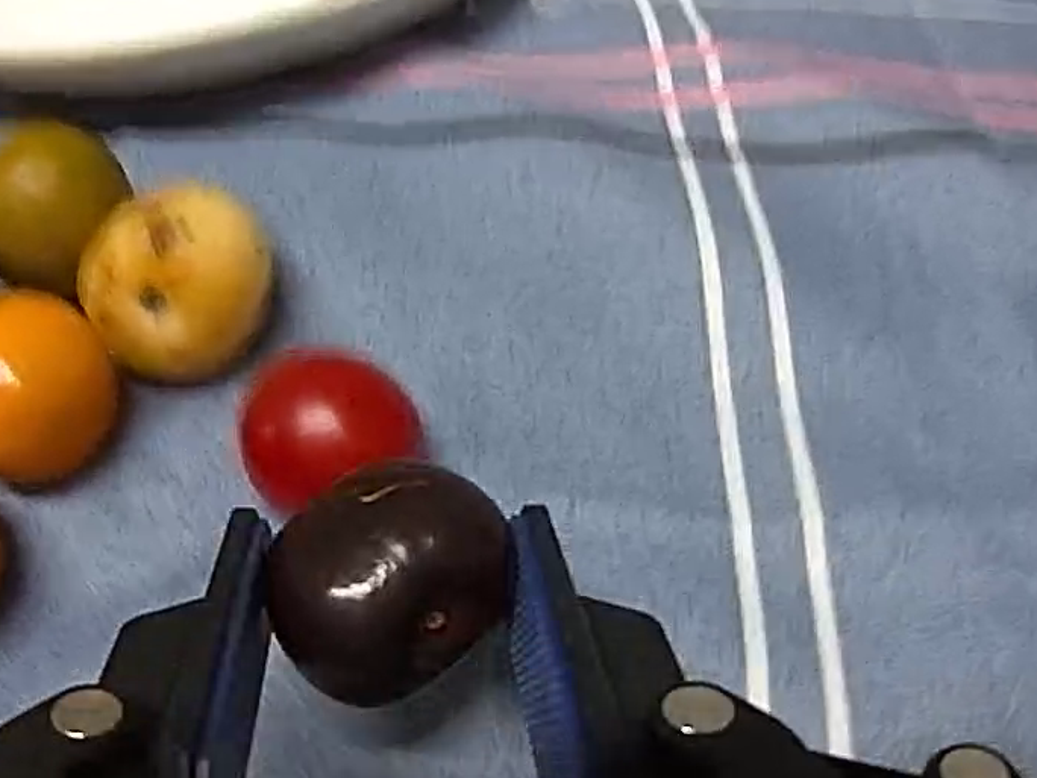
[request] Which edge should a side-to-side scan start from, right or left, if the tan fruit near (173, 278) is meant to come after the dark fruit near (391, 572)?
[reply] Right
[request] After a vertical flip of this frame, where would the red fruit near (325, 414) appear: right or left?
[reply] Left
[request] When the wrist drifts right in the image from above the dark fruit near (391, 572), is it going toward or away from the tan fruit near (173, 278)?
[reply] Away from
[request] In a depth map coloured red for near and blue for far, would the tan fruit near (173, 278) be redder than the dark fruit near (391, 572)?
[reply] No
